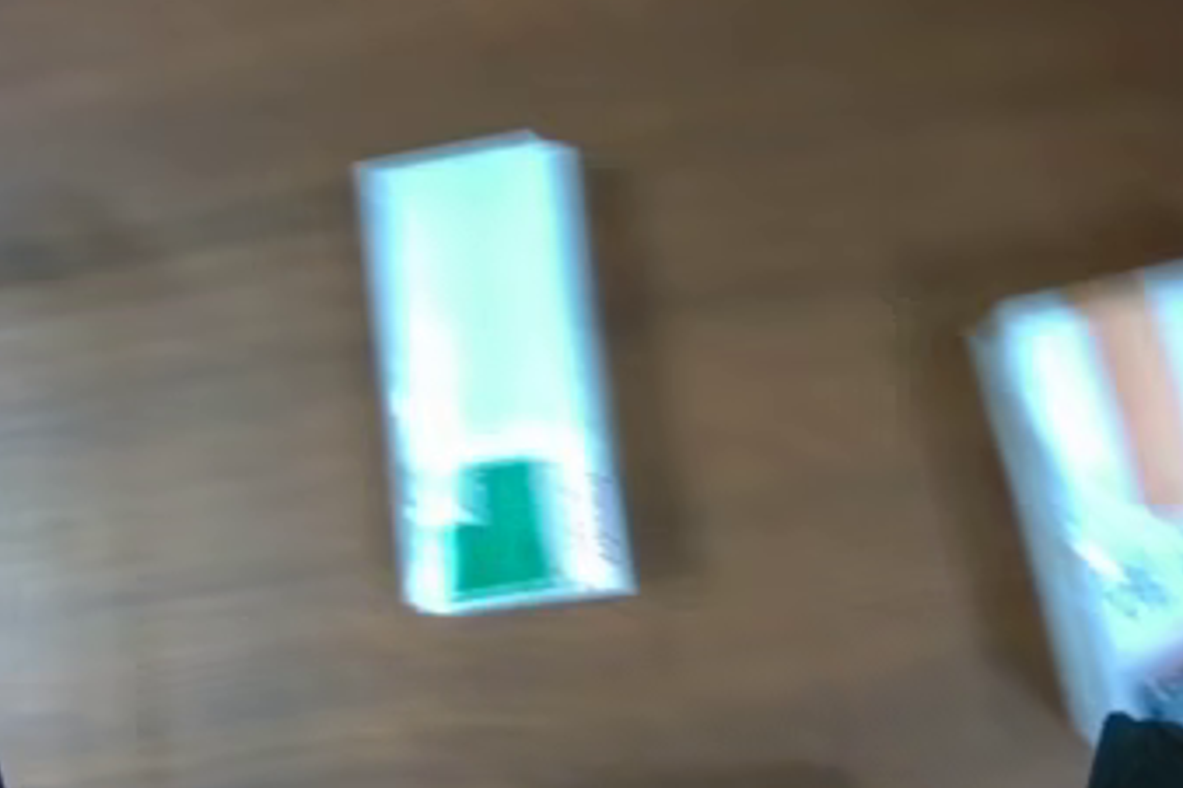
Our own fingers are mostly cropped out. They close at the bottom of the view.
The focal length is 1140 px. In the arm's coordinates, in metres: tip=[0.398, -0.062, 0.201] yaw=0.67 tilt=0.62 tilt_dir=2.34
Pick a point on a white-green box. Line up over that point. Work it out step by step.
White-green box: pixel (470, 208)
Where the gripper would land: (636, 629)
Gap right in the picture: about -0.043 m
Gap up in the picture: about 0.111 m
Picture right, in the arm's axes = (cos(yaw), sin(yaw)) = (cos(0.67), sin(0.67)) = (0.784, 0.621)
Picture up, in the arm's axes = (-sin(yaw), cos(yaw)) = (-0.621, 0.784)
Move = gap right * picture right + gap up * picture up = -0.043 * (0.784, 0.621) + 0.111 * (-0.621, 0.784) = (-0.103, 0.060) m
New position = tip + move = (0.398, -0.062) + (-0.103, 0.060) = (0.295, -0.002) m
Distance to move = sqrt((-0.103)^2 + 0.060^2) = 0.119 m
Already lined up (within 0.02 m)? 0.119 >= 0.02, so no
